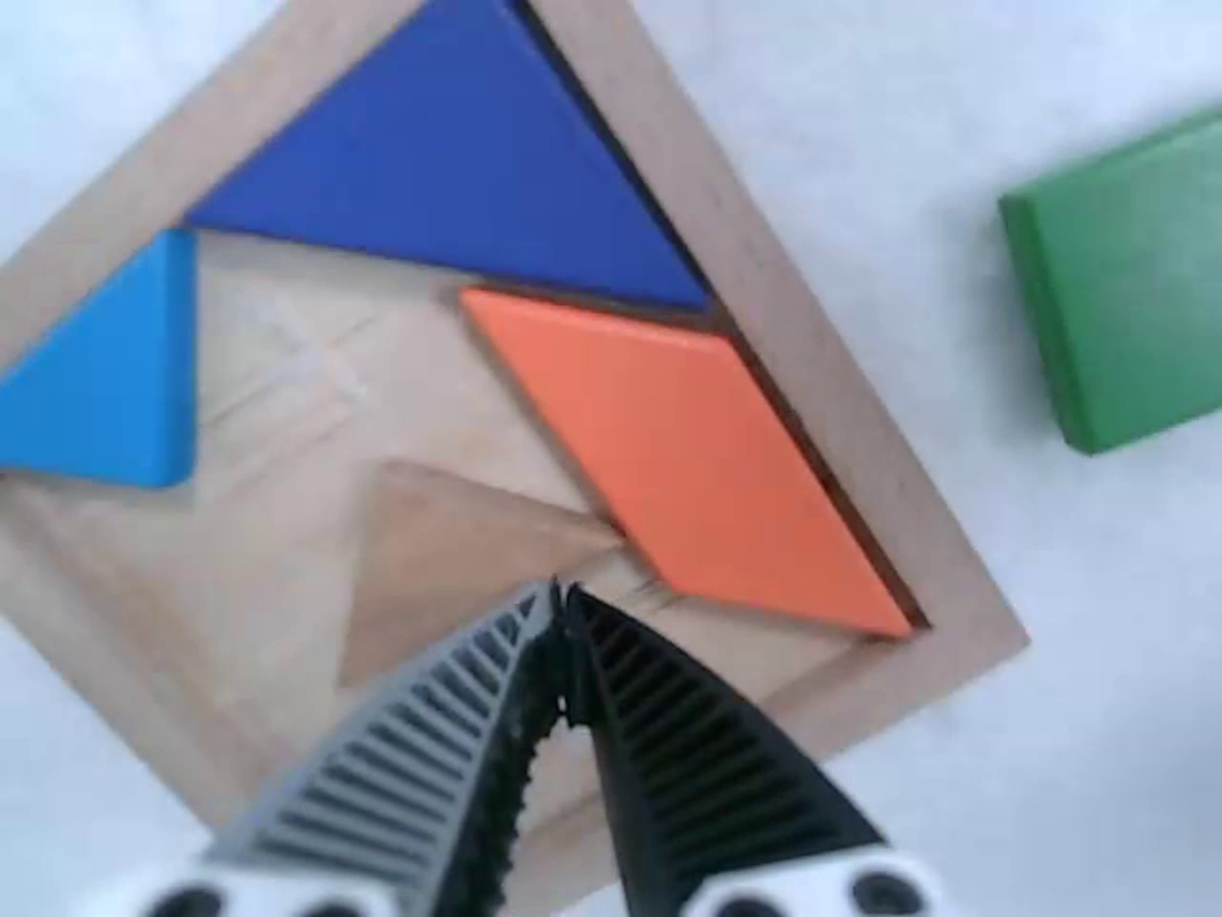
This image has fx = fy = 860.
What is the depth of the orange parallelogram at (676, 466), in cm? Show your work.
Real size ≈ 2.5 cm
Endpoints: (611, 515), (768, 400)
Size in pixels = √((768 − 611)² + (515 − 400)²) = 195 px
Distance = focal length × real size / size in pixels = 860 × 2.5 / 195 = 11.0 cm
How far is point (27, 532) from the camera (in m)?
0.12
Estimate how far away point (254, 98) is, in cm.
10.2
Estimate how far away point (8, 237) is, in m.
0.12
